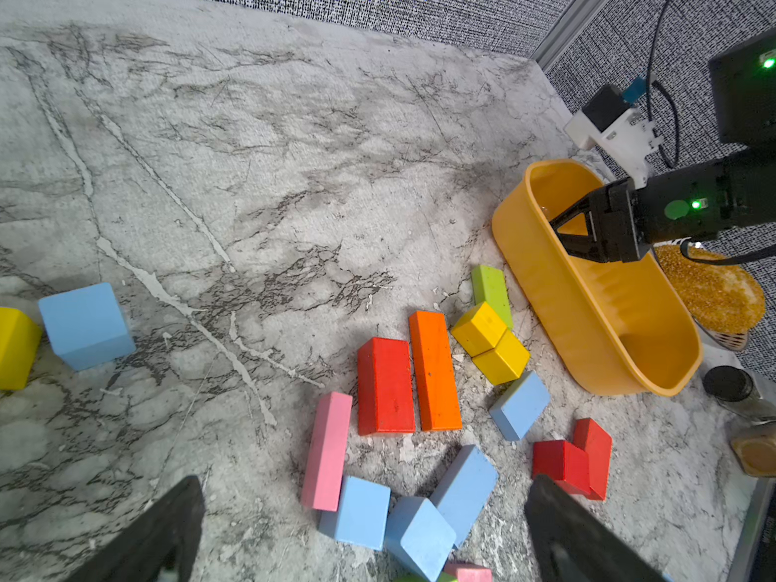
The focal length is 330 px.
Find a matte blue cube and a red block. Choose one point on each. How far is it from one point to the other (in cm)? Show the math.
Matte blue cube: pixel (90, 339), depth ≈ 16.0 cm
Red block: pixel (387, 411), depth ≈ 21.0 cm
Offset across the image ≈ 15.5 cm
Depth offset = 21.0 − 16.0 = 5.0 cm
Distance = √(offset across the image² + depth offset²) = √(15.5² + 5.0²) = 16.3 cm
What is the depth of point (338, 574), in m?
0.191
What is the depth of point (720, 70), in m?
0.226
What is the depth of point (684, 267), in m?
0.440
